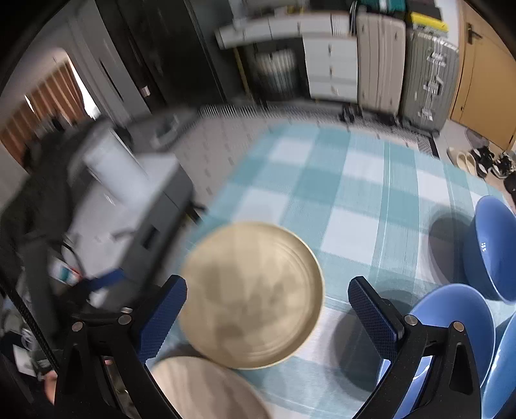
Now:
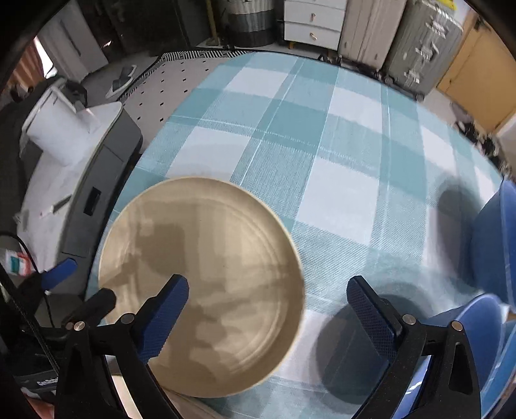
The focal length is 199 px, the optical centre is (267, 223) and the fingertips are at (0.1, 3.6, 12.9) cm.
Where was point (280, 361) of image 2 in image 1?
[300, 345]
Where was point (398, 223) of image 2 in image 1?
[395, 248]
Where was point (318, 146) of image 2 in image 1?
[335, 200]
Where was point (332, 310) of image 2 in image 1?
[346, 309]
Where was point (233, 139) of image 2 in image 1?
[274, 197]
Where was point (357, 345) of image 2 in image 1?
[366, 338]
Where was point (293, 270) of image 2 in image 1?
[317, 279]
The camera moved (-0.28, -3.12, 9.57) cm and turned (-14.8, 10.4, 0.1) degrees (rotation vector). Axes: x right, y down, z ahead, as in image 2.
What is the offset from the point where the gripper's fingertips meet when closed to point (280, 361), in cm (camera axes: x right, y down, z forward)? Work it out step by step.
Same point in image 1: (300, 345)
Lens distortion: too large to triangulate
Depth by eye ≈ 12.3 cm
Right of the camera ≈ 1.0 cm
Down from the camera ≈ 10.5 cm
Offset = (right, down, depth) - fingertips = (1.0, 10.5, 12.3) - (0.1, 3.6, 12.9) = (0.9, 6.9, -0.6) cm
Between the fingers? no
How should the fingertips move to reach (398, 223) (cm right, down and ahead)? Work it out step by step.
Same point in image 1: (395, 248)
Lens distortion: large, but it has little effect on this depth
With the camera's turn undone = (395, 248) rotated by (14.8, -10.4, -0.1) degrees = (349, 196)
Parallax in x = 349 - 398 = -49 px
Pixels from centre = 349 - 267 = 82 px
Depth = (focal length · move right - pixels from centre · move ahead) / parallax = (199 · (-0.28) - 82 · 9.57) / (-49) = (-55.72 - 784.74) / (-49) = -840.46 / (-49) = 17.2 cm
Right of the camera ≈ 13.5 cm
Down from the camera ≈ 0.0 cm
Offset = (right, down, depth) - fingertips = (13.5, 0.0, 17.2) - (0.1, 3.6, 12.9) = (13.4, -3.6, 4.3) cm
Between the fingers? no
